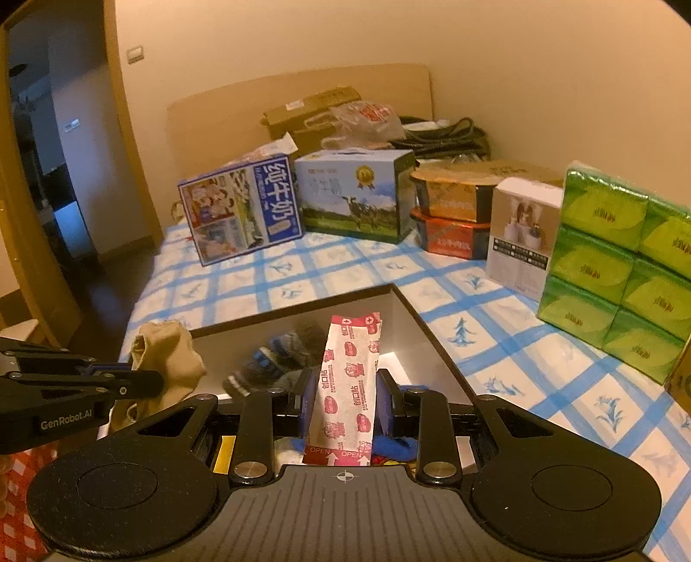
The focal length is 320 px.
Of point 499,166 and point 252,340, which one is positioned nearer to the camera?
point 252,340

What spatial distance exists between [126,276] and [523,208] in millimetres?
2604

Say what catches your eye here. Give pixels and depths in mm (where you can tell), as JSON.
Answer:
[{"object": "box", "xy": [428, 324]}, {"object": "beige sock", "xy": [166, 361], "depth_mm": 202}, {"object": "doorway", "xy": [52, 173]}, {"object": "red-and-white packet", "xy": [350, 376], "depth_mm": 145}]

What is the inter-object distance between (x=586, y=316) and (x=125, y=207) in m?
3.040

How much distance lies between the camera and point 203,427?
7.4cm

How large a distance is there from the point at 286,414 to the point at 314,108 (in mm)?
1364

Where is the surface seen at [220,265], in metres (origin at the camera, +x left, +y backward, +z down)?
(0.309, -0.760, -0.083)

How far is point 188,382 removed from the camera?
205 millimetres

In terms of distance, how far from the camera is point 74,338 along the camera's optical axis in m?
1.506

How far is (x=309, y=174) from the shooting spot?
0.762m

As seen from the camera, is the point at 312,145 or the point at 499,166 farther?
the point at 312,145

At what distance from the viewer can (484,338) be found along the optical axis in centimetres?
45.4

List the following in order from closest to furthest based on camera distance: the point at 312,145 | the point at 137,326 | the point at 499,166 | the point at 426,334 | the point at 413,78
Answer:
the point at 426,334 → the point at 137,326 → the point at 499,166 → the point at 312,145 → the point at 413,78

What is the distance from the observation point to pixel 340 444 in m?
0.125

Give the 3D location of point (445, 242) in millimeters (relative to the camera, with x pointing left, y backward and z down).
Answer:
(-215, -656, -119)

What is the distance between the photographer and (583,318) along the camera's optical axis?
39.7 cm

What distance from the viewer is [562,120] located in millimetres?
795

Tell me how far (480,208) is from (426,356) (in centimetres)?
38.5
